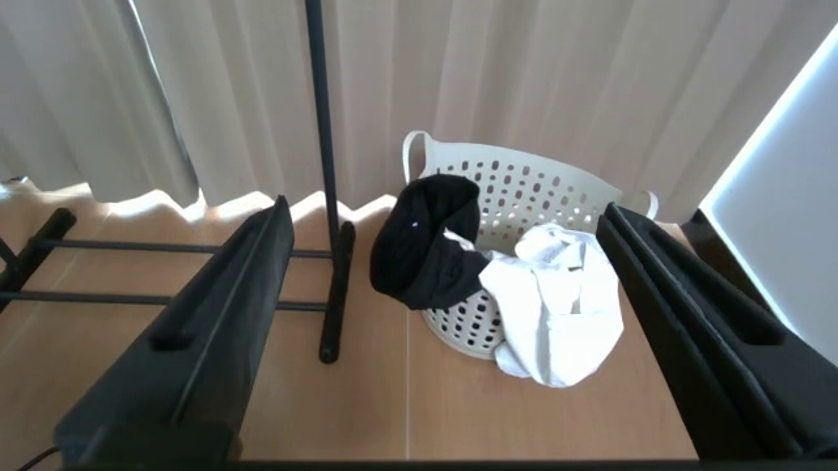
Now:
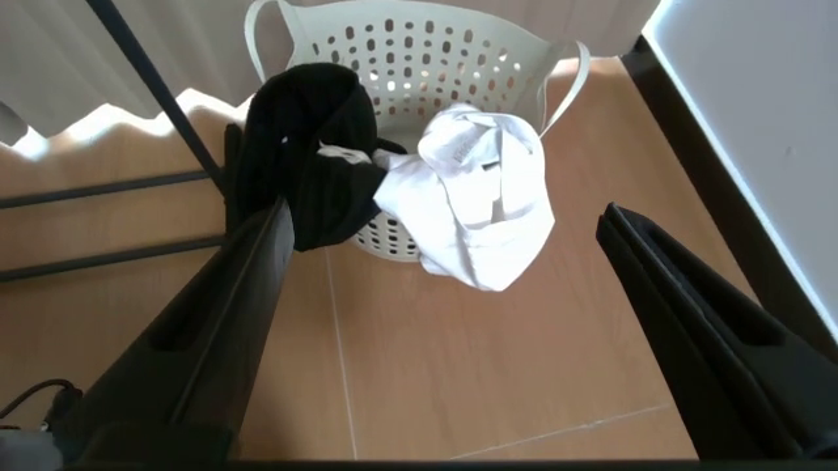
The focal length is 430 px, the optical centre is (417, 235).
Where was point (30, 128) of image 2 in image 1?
[201, 198]
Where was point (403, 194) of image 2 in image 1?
[503, 277]
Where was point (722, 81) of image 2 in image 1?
[775, 252]
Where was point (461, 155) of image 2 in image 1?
[550, 258]
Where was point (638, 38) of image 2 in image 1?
[696, 211]
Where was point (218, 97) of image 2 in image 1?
[341, 201]
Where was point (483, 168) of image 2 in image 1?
[568, 269]
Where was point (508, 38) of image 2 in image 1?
[589, 186]
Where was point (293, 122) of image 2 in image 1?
[422, 214]
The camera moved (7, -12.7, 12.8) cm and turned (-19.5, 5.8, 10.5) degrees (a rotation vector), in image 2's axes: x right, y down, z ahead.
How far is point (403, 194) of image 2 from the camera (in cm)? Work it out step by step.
Same point in image 1: (503, 277)
Lens distortion: small
With the camera's turn undone = (503, 277) rotated by (19.5, -5.8, -10.5) degrees = (453, 117)
Parallax in y = 117 - 194 = -77 px
Pixels from centre = 117 - 235 = -118 px
Depth = (focal length * move down - pixels from centre * move ahead) / parallax = (430 * (-12.7) - (-118) * 12.8) / (-77) = (-5461 - (-1510.4)) / (-77) = -3950.6 / (-77) = 51.3 cm
